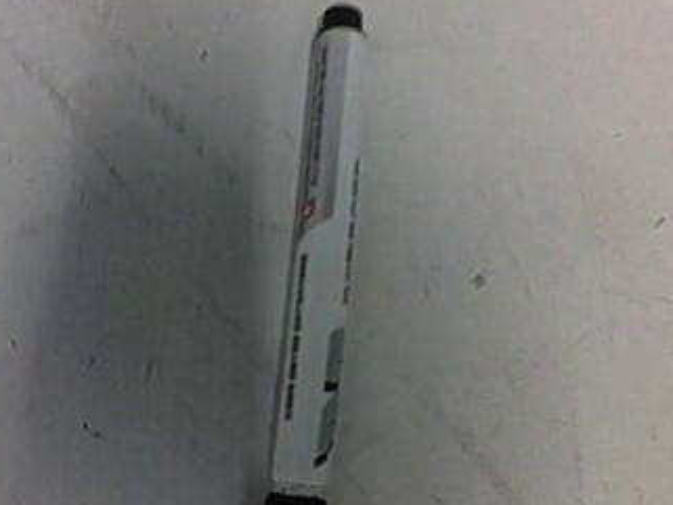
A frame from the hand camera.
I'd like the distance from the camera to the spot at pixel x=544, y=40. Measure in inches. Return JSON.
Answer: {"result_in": 6}
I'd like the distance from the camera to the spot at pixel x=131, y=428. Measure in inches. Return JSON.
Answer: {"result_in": 5}
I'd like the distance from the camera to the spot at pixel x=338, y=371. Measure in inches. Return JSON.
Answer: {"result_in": 5}
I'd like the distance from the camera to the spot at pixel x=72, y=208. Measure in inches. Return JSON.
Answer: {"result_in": 5}
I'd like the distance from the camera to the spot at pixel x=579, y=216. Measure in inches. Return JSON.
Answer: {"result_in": 6}
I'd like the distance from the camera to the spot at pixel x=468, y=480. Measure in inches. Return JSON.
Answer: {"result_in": 5}
